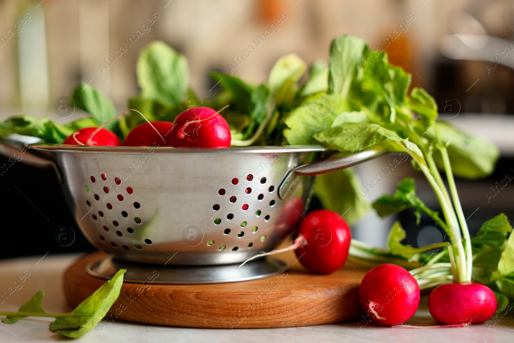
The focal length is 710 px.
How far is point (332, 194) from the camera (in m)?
0.555
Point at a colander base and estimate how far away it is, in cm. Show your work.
Location: (186, 271)
Edges: (87, 271), (288, 268)
Apparent span = √((288 - 87)² + (271 - 268)²) = 201 px
Actual span ≈ 12.3 cm
Distance = focal length × actual span / apparent span = 710 × 12.3 / 201 = 43.4 cm
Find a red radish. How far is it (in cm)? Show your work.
Location: (462, 303)
Edges: (428, 303), (497, 303)
Apparent span = 497 - 428 = 69 px
Actual span ≈ 3.9 cm
Distance = focal length × actual span / apparent span = 710 × 3.9 / 69 = 40.1 cm
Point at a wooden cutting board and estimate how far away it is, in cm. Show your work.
Location: (231, 299)
Edges: (66, 297), (358, 299)
Apparent span = √((358 - 66)² + (299 - 297)²) = 292 px
Actual span ≈ 16.7 cm
Distance = focal length × actual span / apparent span = 710 × 16.7 / 292 = 40.6 cm
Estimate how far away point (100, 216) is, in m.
0.429
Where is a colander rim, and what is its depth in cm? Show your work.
Location: (177, 150)
Edges: (31, 148), (327, 150)
Apparent span = √((327 - 31)² + (150 - 148)²) = 296 px
Actual span ≈ 16.5 cm
Distance = focal length × actual span / apparent span = 710 × 16.5 / 296 = 39.6 cm
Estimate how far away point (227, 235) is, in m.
0.421
